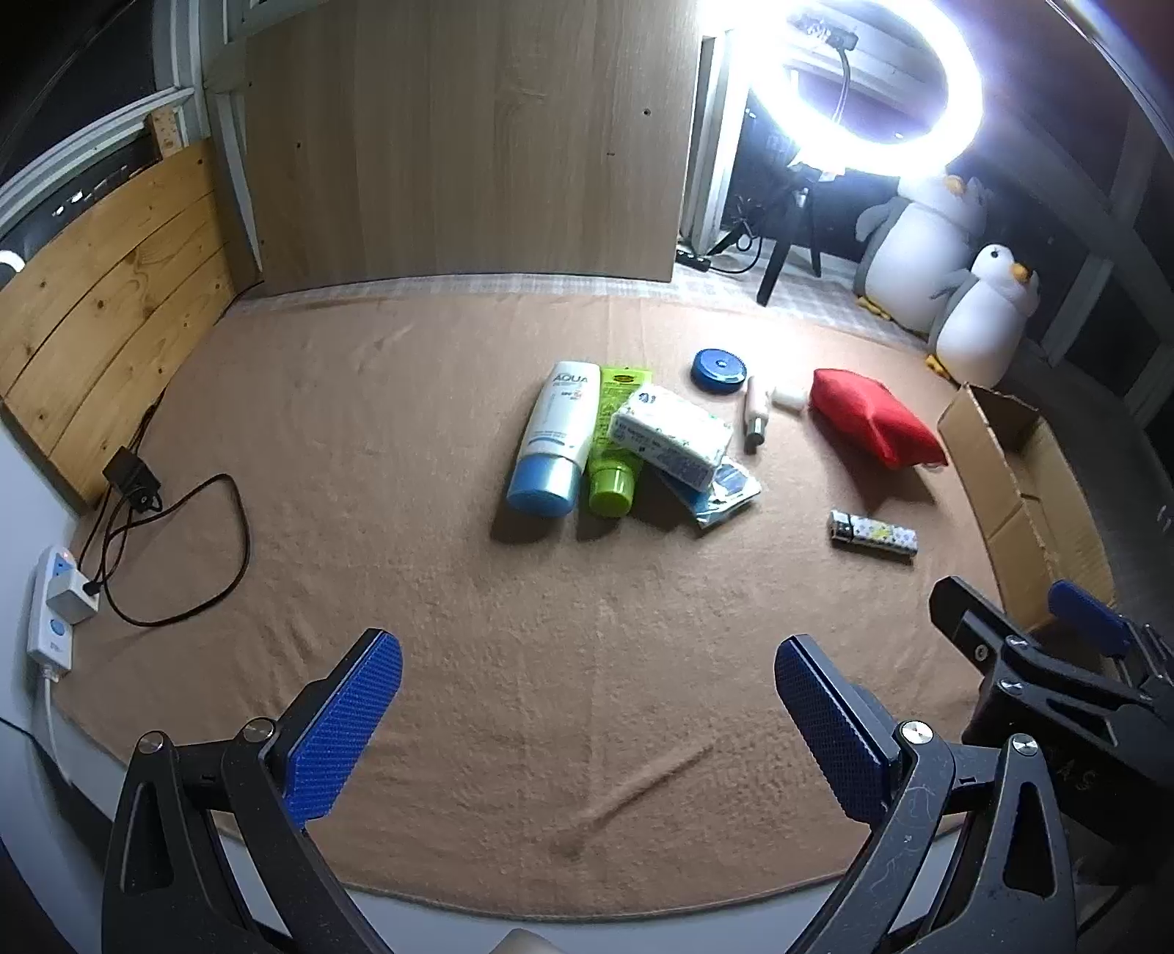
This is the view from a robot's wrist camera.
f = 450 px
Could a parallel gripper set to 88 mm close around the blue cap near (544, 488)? yep
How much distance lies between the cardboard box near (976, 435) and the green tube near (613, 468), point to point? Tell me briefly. About 361 mm, straight-line.
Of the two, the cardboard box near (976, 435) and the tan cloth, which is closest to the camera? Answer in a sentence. The tan cloth is closer.
